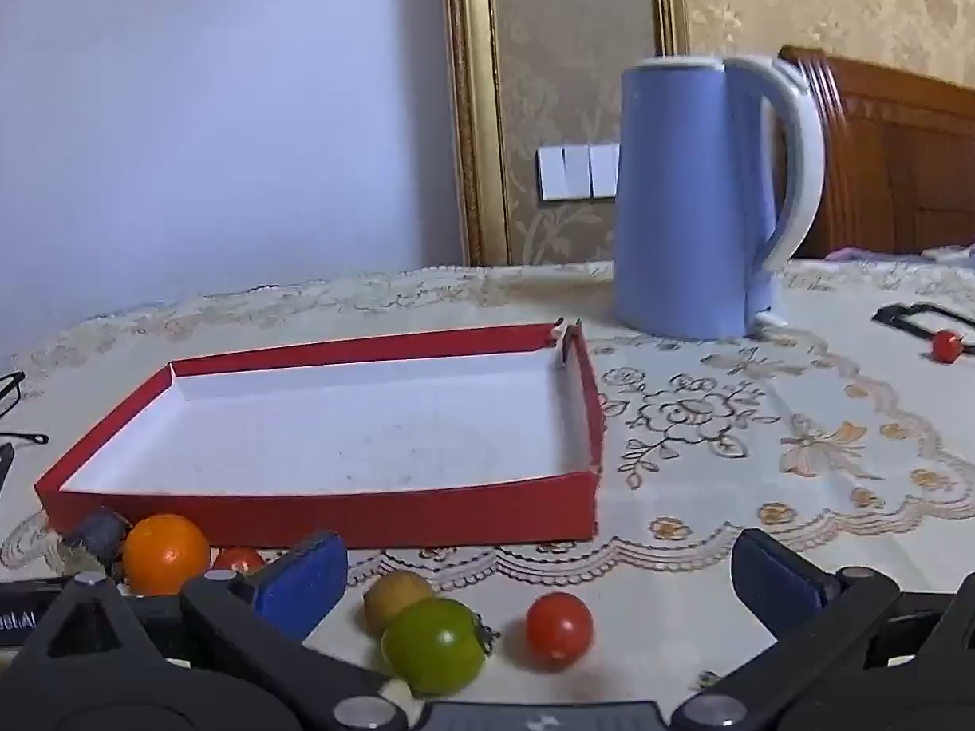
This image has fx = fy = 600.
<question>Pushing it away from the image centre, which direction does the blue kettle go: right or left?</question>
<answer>right</answer>
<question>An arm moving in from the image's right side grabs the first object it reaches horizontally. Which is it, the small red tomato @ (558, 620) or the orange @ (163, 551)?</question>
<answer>the small red tomato</answer>
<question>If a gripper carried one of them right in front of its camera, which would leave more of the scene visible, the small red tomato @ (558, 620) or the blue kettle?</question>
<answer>the small red tomato</answer>
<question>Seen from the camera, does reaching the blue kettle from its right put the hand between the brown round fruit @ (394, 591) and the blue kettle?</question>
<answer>no</answer>
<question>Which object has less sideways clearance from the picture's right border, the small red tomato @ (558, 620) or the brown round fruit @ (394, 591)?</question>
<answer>the small red tomato</answer>
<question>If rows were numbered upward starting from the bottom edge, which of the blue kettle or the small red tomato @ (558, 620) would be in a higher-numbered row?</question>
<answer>the blue kettle</answer>
